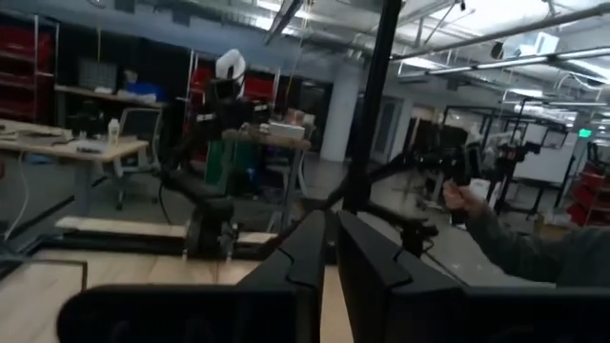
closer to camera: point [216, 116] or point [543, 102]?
point [216, 116]
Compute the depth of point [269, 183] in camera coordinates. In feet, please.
9.4
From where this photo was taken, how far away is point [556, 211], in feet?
13.4
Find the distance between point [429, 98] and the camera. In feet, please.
15.5
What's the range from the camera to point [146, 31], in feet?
13.3
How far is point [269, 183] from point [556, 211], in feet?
12.8
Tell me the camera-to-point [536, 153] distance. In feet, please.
13.2
